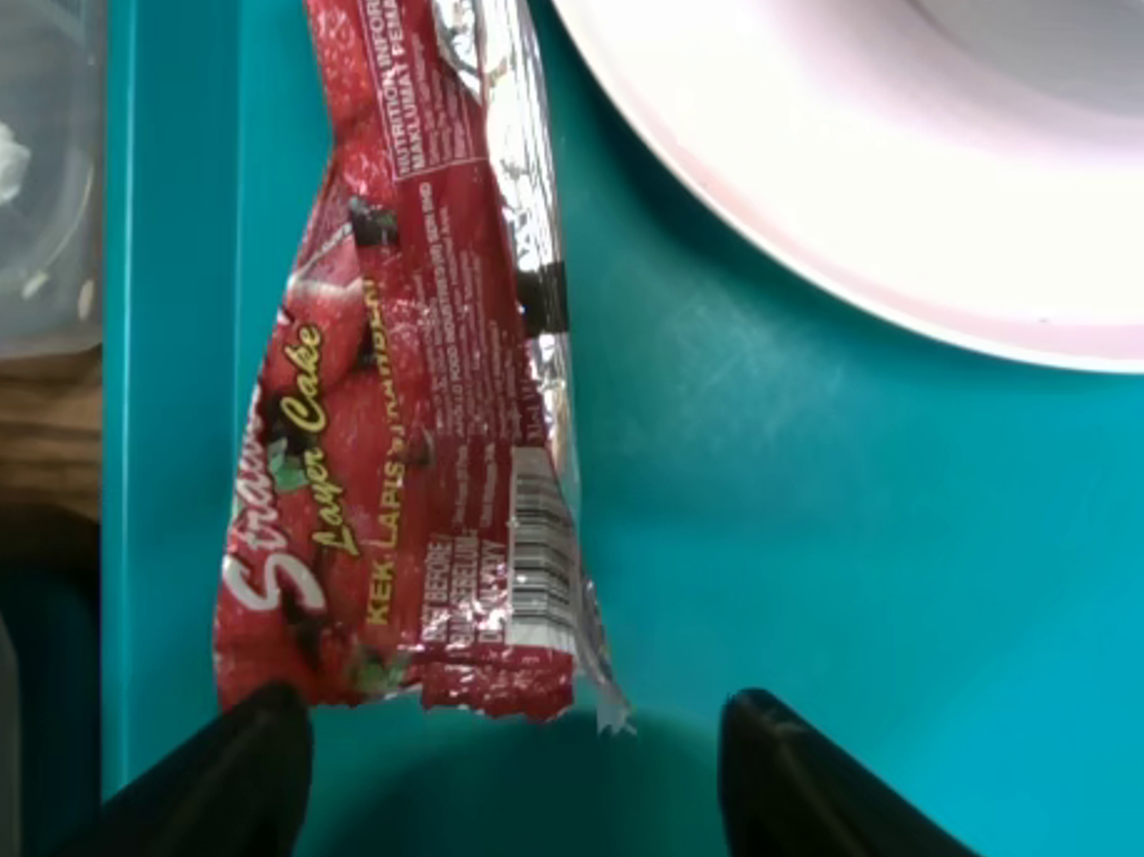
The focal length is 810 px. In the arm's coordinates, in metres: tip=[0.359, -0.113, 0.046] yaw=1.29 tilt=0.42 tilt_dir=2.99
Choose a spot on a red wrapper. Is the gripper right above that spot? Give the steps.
Red wrapper: at (408, 585)
Going straight down, the gripper lands at: (525, 634)
Error right in the picture ~ -0.020 m
Error up in the picture ~ 0.007 m
Picture right, in the arm's axes = (cos(yaw), sin(yaw)) = (cos(1.29), sin(1.29)) = (0.277, 0.961)
Picture up, in the arm's axes = (-sin(yaw), cos(yaw)) = (-0.961, 0.277)
Move = error right * picture right + error up * picture up = -0.020 * (0.277, 0.961) + 0.007 * (-0.961, 0.277) = (-0.012, -0.017) m
Target = tip + move = (0.359, -0.113) + (-0.012, -0.017) = (0.347, -0.130) m
Length of the move = sqrt((-0.012)**2 + (-0.017)**2) = 0.021 m
Lined up (within 0.02 m)? 0.021 >= 0.02, so no
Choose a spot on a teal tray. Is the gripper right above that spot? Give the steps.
Teal tray: at (930, 535)
Going straight down, the gripper lands at: (525, 634)
Error right in the picture ~ 0.070 m
Error up in the picture ~ 0.016 m
Picture right, in the arm's axes = (cos(yaw), sin(yaw)) = (cos(1.29), sin(1.29)) = (0.277, 0.961)
Picture up, in the arm's axes = (-sin(yaw), cos(yaw)) = (-0.961, 0.277)
Move = error right * picture right + error up * picture up = 0.070 * (0.277, 0.961) + 0.016 * (-0.961, 0.277) = (0.004, 0.072) m
Target = tip + move = (0.359, -0.113) + (0.004, 0.072) = (0.363, -0.041) m
Length of the move = sqrt(0.004**2 + 0.072**2) = 0.072 m
Lined up (within 0.02 m)? 0.072 >= 0.02, so no
